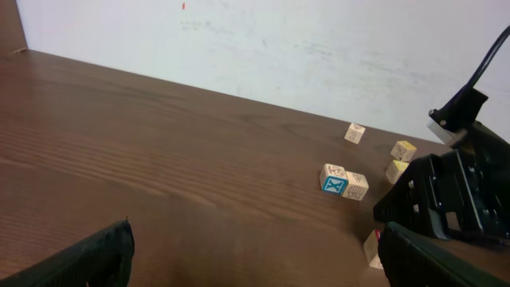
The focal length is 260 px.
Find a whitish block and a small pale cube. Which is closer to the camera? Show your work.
Whitish block: at (356, 188), depth: about 37.2 cm
Small pale cube: at (370, 244), depth: about 30.3 cm
Compare the depths: 30.3 < 37.2
Closer to the camera: small pale cube
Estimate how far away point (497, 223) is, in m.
0.185
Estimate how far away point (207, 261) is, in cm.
25.8
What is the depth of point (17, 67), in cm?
51.4
